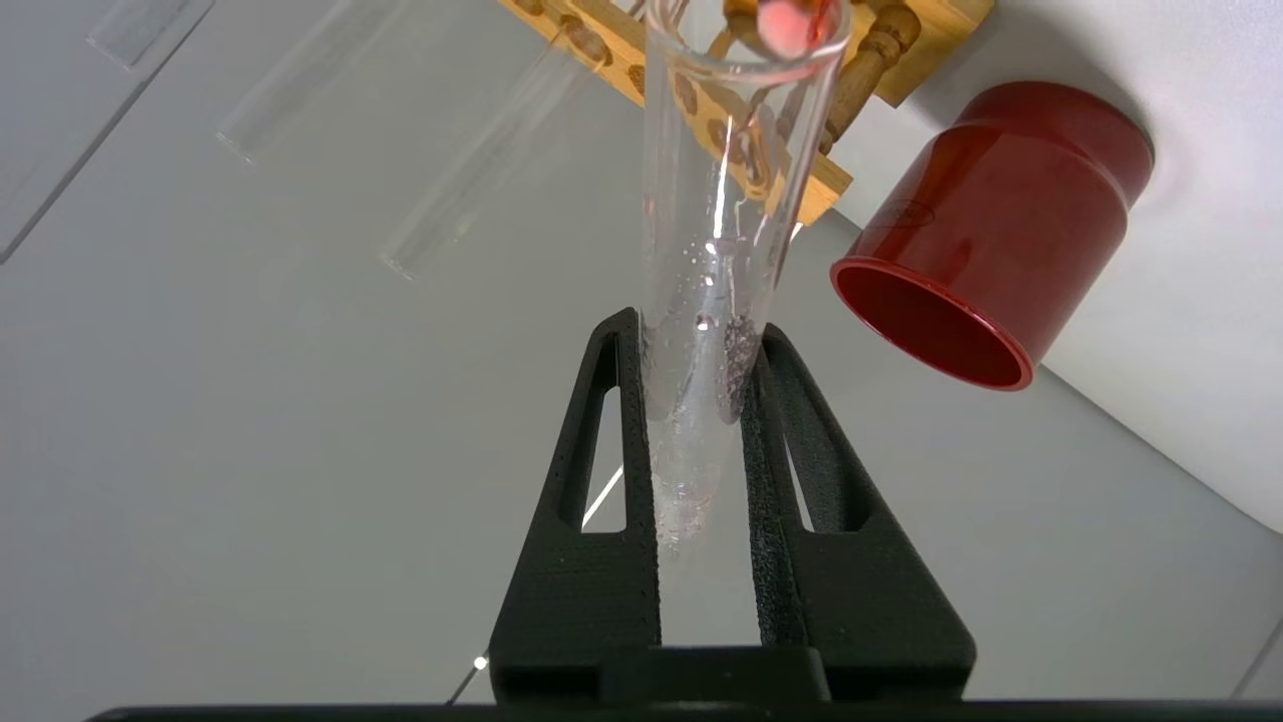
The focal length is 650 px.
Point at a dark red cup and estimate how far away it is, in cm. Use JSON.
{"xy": [964, 274], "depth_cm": 20.8}
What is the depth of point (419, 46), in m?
0.42
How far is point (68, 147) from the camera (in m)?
0.42
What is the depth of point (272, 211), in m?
0.42
